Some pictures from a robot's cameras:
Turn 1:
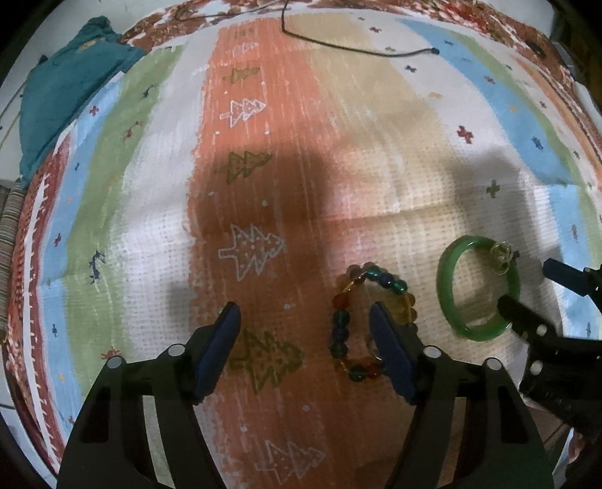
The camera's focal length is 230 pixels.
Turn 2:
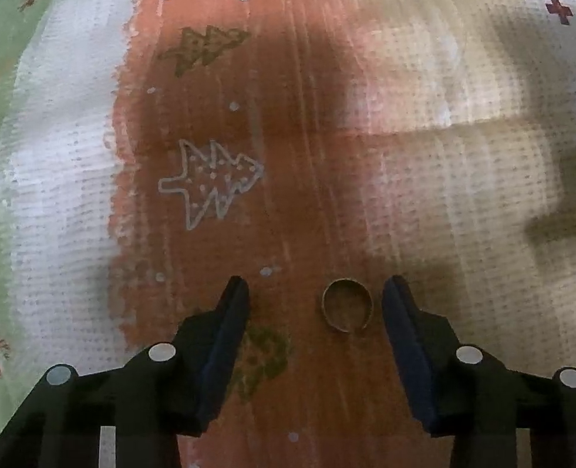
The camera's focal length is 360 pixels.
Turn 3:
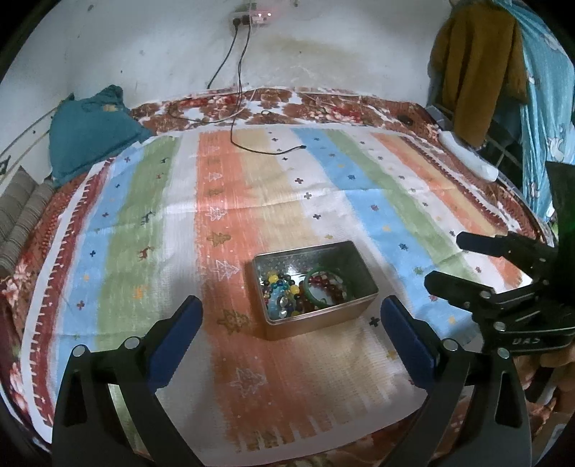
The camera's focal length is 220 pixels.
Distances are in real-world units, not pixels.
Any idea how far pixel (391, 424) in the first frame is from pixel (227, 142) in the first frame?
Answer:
Between pixel (391, 424) in the first frame and pixel (227, 142) in the first frame, the distance is 22.9 centimetres.
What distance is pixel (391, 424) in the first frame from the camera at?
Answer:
The distance between the camera and pixel (391, 424) in the first frame comes out to 10.3 centimetres.
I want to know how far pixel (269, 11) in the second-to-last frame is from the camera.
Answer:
The camera sees pixel (269, 11) in the second-to-last frame at a depth of 14.4 centimetres.
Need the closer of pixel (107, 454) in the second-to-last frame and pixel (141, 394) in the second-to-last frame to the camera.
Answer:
Of pixel (107, 454) in the second-to-last frame and pixel (141, 394) in the second-to-last frame, nearest the camera position is pixel (141, 394) in the second-to-last frame.
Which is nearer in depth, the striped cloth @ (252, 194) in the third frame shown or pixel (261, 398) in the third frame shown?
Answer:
Between the striped cloth @ (252, 194) in the third frame shown and pixel (261, 398) in the third frame shown, the lens is nearest to pixel (261, 398) in the third frame shown.
